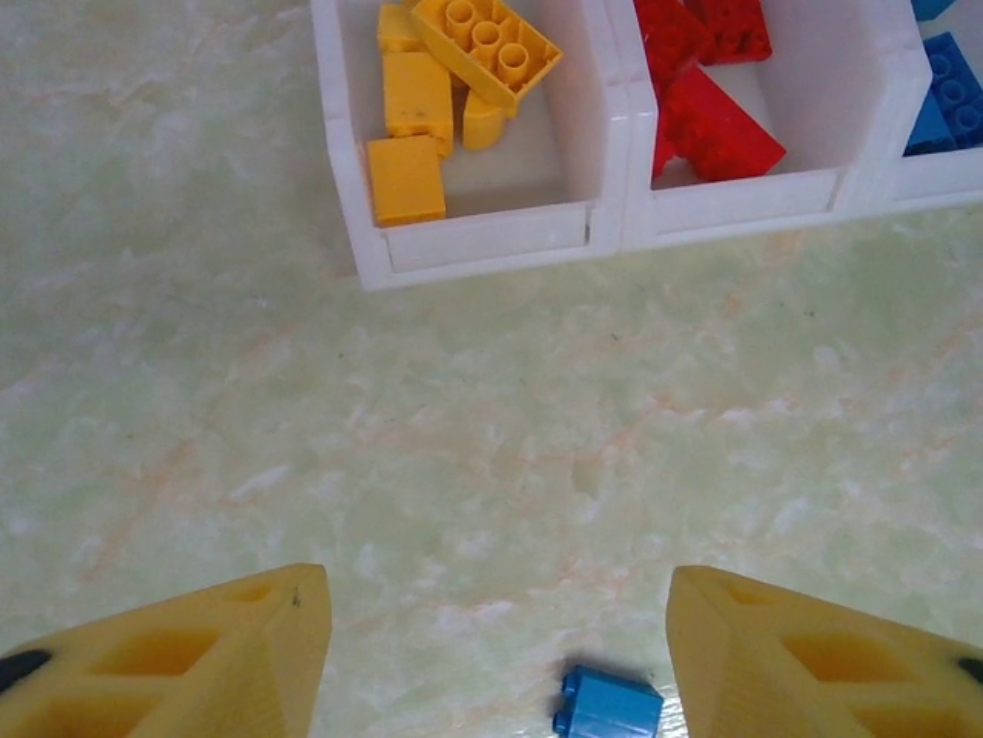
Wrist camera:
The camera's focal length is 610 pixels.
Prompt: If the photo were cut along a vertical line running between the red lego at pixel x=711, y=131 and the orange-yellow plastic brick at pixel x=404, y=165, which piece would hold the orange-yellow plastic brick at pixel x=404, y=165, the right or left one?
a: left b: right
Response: a

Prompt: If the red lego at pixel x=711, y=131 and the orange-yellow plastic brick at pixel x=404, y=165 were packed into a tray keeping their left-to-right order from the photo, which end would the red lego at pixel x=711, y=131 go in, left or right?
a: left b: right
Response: b

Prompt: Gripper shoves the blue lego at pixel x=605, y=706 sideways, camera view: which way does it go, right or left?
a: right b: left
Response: a

